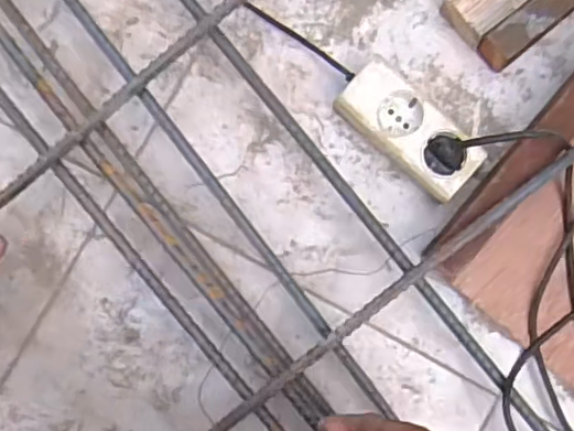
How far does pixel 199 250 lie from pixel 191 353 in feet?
0.325

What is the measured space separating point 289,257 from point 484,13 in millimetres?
283

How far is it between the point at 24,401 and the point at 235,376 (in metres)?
0.198

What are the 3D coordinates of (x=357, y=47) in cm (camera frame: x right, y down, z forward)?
(6.8, -15.8, 64.6)

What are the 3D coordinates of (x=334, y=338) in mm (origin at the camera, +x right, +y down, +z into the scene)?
(40, 103, 555)

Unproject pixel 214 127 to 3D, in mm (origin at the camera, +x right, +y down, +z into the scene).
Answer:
(-65, -81, 638)

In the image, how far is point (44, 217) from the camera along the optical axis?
2.057 ft

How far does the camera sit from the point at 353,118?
60.8 cm

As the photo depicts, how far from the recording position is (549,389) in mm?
598

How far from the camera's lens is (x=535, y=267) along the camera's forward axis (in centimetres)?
60.9

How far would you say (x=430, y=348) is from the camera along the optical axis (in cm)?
61.4

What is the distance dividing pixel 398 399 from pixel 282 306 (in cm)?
13.8

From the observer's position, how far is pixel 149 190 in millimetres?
592

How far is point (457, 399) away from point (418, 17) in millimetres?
364

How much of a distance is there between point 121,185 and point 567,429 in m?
0.455

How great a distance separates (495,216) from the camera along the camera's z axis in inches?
21.94

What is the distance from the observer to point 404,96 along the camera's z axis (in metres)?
0.609

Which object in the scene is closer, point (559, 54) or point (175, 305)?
point (175, 305)

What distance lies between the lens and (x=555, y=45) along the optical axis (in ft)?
2.105

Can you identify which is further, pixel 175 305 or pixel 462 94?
pixel 462 94

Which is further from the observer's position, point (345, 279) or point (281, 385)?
point (345, 279)
